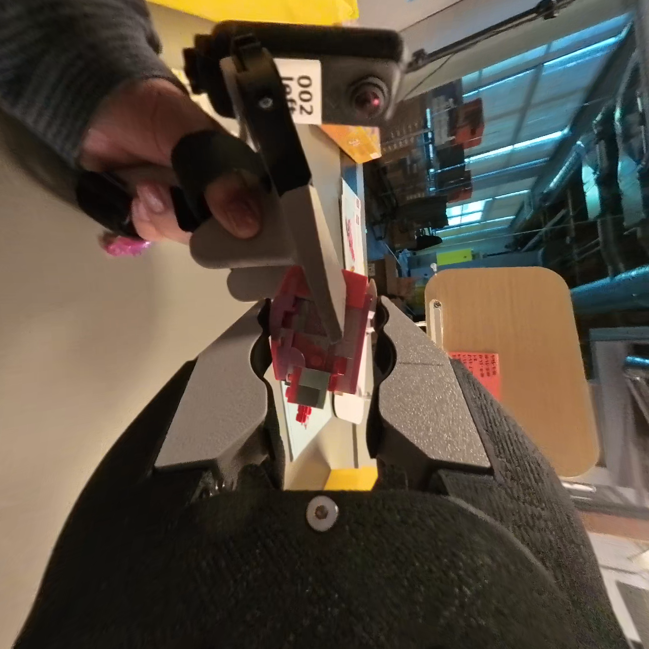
camera to the pale wooden board at pixel (509, 351) distance pls
(A) 0.65 m (B) 0.46 m (C) 1.30 m (D) 0.92 m
Answer:
B
distance camera the spot at pixel (78, 432)
(A) 0.14 m (B) 0.08 m
Answer:
A
Which is farther from the spot the photo was taken from, the spot at pixel (394, 267) or the spot at pixel (397, 214)?
(A) the spot at pixel (394, 267) (B) the spot at pixel (397, 214)
Answer:
B
The spot at pixel (164, 175) to the pale wooden board at pixel (509, 351), how far?
(A) 3.93 m (B) 0.52 m (C) 1.02 m (D) 2.00 m
Answer:
B
For this image, determine the depth of the spot at pixel (625, 160).
(A) 1.50 m (B) 2.84 m
Answer:
B
Check which of the spot at pixel (478, 136) and the spot at pixel (164, 175) is farther from the camera.
(A) the spot at pixel (478, 136) (B) the spot at pixel (164, 175)
Answer:
A
Compute the norm of the vector from the spot at pixel (78, 432) to the spot at pixel (625, 160).
(A) 4.58 m (B) 8.25 m (C) 14.83 m
Answer:
A
depth of the spot at pixel (291, 586)
(A) 0.04 m (B) 0.02 m (C) 0.01 m
Answer:
A
